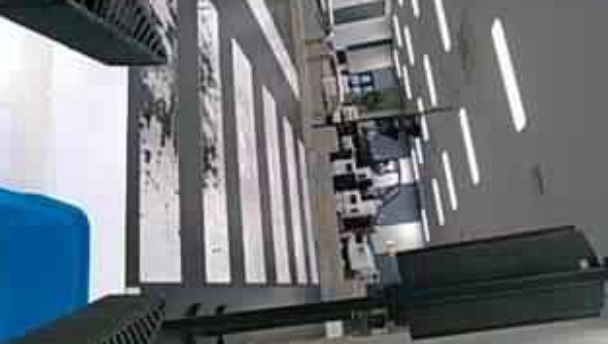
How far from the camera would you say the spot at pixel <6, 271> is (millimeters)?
426 mm.
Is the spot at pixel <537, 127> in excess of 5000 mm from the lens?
Nope.
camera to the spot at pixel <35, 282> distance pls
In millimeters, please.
Estimated at 426 mm.
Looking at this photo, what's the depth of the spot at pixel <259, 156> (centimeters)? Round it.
420 cm.
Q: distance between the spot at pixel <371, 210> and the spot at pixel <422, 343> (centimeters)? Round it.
Around 620 cm, point to point.
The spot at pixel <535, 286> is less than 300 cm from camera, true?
Yep.
